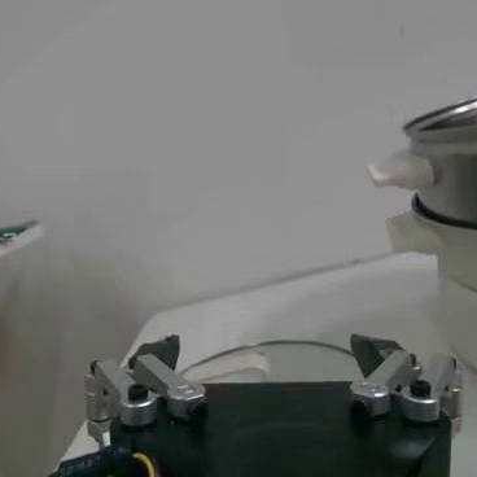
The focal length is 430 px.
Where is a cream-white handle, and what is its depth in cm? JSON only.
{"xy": [405, 173], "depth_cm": 34.8}
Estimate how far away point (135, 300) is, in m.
0.771
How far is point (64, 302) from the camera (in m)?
0.791
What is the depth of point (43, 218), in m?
0.752
